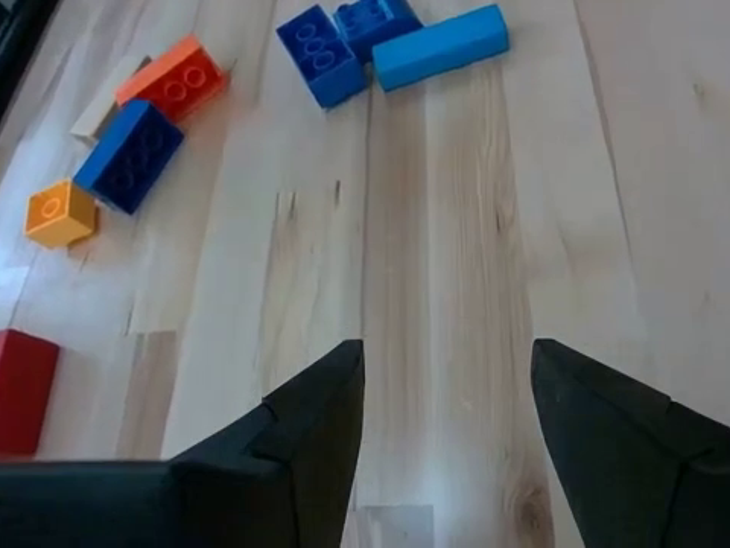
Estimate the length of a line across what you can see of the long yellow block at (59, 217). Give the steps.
True size ≈ 3.8 cm
Edge pixels: (45, 189), (72, 243)
Size in the image = √((72 - 45)² + (243 - 189)²) = 60 px
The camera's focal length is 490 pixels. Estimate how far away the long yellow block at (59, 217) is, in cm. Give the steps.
Depth = focal length × true size / size in the image = 490 × 3.8 / 60 = 31.0 cm
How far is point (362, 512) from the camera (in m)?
0.194
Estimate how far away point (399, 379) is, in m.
0.213
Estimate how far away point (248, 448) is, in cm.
6.1
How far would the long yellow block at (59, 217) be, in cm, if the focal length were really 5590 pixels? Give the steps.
Depth = focal length × true size / size in the image = 5590 × 3.8 / 60 = 354.0 cm
